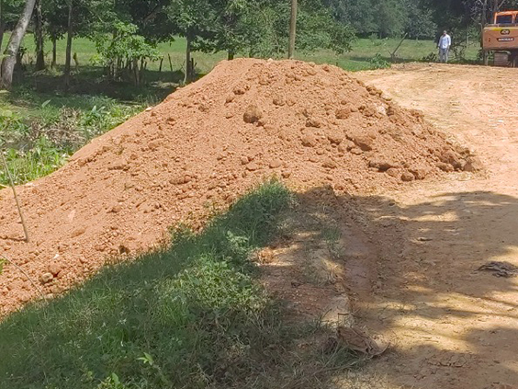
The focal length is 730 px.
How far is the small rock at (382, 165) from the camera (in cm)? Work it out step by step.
Endpoints: (370, 159), (396, 168)
Actual size ≈ 32.8 cm
Size in pixels = sqrt((396 - 370)^2 + (168 - 159)^2) = 28 px
Depth = focal length * actual size / size in pixels = 730 * 32.8 / 28 = 855.1 cm
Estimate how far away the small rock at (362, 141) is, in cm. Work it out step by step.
Endpoints: (347, 137), (374, 137)
Actual size ≈ 34.6 cm
Size in pixels = 374 - 347 = 27 px
Depth = focal length * actual size / size in pixels = 730 * 34.6 / 27 = 935.5 cm
